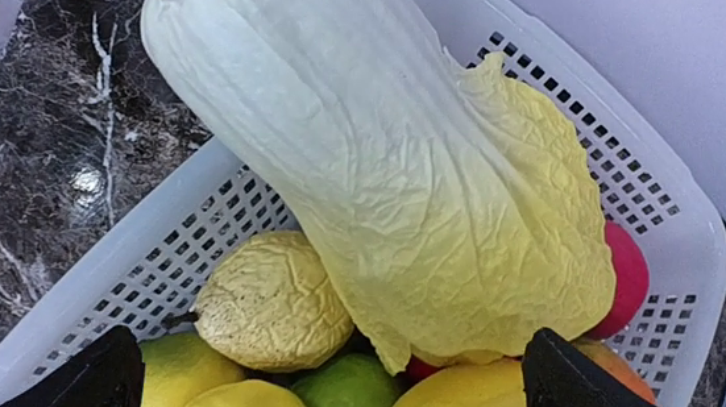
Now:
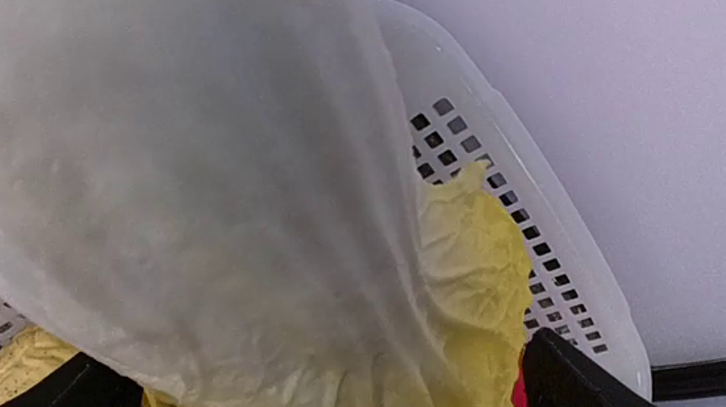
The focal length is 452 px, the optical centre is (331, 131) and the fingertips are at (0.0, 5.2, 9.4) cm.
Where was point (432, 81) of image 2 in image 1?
[481, 20]
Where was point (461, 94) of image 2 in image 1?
[506, 25]
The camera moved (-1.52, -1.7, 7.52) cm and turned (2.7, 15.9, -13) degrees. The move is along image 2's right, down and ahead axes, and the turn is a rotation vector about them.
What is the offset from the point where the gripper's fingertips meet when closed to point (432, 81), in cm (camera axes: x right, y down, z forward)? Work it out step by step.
Same point in image 1: (481, 20)
Lens distortion: too large to triangulate
Depth by eye ≈ 18.0 cm
Right of the camera = (x − centre x) × depth ÷ focal length = (432 − 331) × 18.0 ÷ 452 = 4.0 cm
Down from the camera = (y − centre y) × depth ÷ focal length = (81 − 131) × 18.0 ÷ 452 = -2.0 cm
Offset = (right, down, depth) − fingertips = (4.0, -2.0, 18.0) − (0.0, 5.2, 9.4) = (4.0, -7.2, 8.6) cm
Between the fingers? no
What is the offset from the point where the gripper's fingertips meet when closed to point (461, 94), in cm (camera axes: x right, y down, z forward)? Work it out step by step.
Same point in image 1: (506, 25)
Lens distortion: too large to triangulate
Depth by eye ≈ 17.8 cm
Right of the camera ≈ 5.3 cm
Down from the camera ≈ -1.5 cm
Offset = (right, down, depth) − fingertips = (5.3, -1.5, 17.8) − (0.0, 5.2, 9.4) = (5.3, -6.7, 8.4) cm
Between the fingers? no
